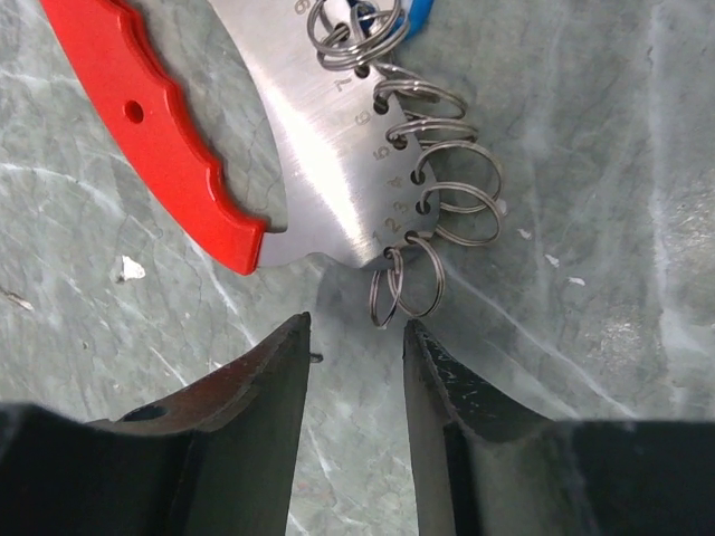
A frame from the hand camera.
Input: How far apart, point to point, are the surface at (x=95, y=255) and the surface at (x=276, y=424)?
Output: 12.6 centimetres.
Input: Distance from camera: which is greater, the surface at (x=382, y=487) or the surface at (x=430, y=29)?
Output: The surface at (x=382, y=487).
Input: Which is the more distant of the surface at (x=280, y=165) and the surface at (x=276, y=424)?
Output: The surface at (x=280, y=165).
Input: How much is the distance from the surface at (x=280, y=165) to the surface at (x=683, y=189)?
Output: 10.5 centimetres.
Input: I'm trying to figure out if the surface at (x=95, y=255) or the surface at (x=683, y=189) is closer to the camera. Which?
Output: The surface at (x=683, y=189).
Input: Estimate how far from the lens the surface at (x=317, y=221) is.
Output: 14.6 centimetres.
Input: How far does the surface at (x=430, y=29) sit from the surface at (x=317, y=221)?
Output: 6.1 centimetres.
